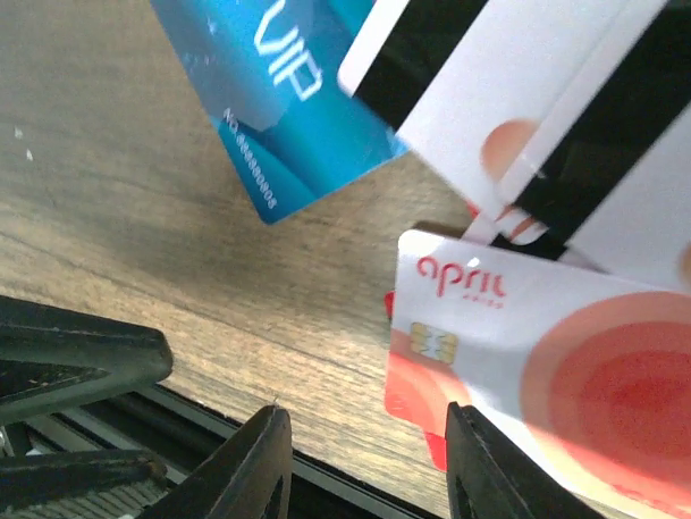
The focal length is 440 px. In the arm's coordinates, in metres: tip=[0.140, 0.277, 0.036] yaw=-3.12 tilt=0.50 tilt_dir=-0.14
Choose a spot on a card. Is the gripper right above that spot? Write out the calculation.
Card: pixel (261, 59)
Spot straight below the gripper: (410, 377)
Offset right in the image ≈ -0.039 m
Offset up in the image ≈ 0.077 m
Image right, in the arm's axes = (cos(yaw), sin(yaw)) = (cos(-3.12), sin(-3.12)) = (-1.000, -0.022)
Image up, in the arm's axes = (-sin(yaw), cos(yaw)) = (0.022, -1.000)
Move = offset right · image right + offset up · image up = -0.039 · (-1.000, -0.022) + 0.077 · (0.022, -1.000) = (0.041, -0.076) m
New position = tip + move = (0.140, 0.277) + (0.041, -0.076) = (0.181, 0.201) m
Length of the move = √(0.041² + (-0.076)²) = 0.086 m
Lined up (within 0.02 m)? 0.086 ≥ 0.02, so no
